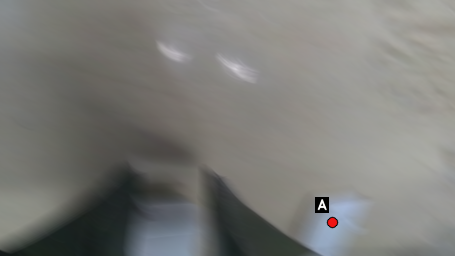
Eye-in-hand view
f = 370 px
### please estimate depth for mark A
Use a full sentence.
The photo places mark A at a depth of 20.9 cm.

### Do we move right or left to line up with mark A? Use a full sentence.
The side of the gripper that mark A is on is the right.

